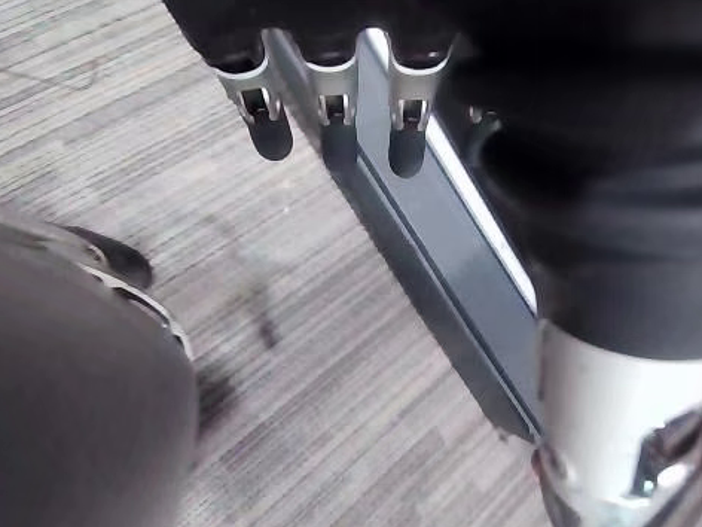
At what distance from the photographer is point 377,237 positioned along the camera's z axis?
63.3 centimetres

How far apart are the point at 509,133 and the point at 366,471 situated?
0.62 m

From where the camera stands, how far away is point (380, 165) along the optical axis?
0.52 metres

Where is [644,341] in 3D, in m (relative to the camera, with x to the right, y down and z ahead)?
(0.053, 0.014, 0.077)

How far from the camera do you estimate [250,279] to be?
0.59 meters

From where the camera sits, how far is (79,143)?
0.56 metres

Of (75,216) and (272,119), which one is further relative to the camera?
(75,216)

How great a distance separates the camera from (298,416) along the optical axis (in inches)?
23.28

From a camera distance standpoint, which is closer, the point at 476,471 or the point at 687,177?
the point at 687,177

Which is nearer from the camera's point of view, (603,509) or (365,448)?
(603,509)

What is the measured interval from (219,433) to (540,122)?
0.58 meters

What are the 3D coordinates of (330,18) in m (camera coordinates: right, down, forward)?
(-0.004, -0.047, 0.088)

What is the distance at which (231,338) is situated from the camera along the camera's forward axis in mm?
581

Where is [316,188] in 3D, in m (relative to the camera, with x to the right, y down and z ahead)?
(-0.047, -0.103, 0.626)

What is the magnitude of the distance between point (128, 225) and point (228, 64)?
500 millimetres

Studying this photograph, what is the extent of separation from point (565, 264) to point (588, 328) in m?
0.01

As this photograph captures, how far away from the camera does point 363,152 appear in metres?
0.52

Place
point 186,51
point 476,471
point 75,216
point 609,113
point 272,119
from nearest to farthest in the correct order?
point 609,113
point 272,119
point 75,216
point 186,51
point 476,471

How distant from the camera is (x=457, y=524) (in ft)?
2.09

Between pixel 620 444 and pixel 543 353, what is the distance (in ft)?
0.08

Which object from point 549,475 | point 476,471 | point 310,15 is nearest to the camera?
point 310,15

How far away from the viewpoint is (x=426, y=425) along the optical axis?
2.086 feet

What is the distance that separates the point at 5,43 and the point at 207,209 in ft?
0.91
